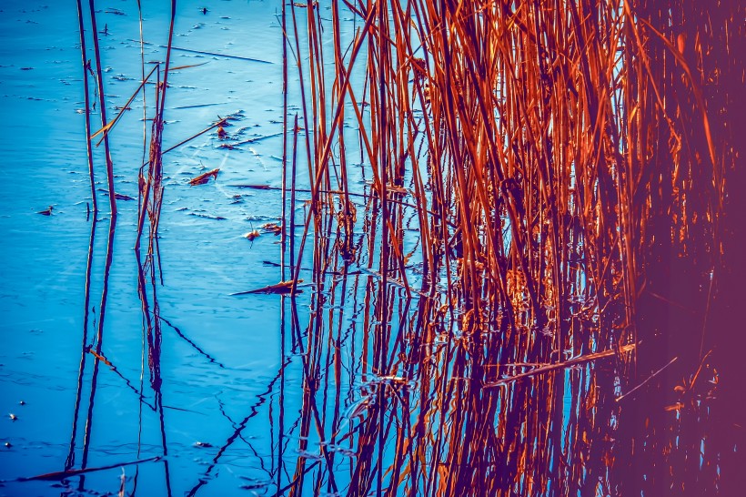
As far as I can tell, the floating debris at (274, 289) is 281 centimeters from the camera.
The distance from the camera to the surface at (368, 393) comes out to 240 centimeters.
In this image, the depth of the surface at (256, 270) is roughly 292 centimeters.
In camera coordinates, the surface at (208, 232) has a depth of 313 centimeters.
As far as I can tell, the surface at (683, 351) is 249 centimeters from the camera.
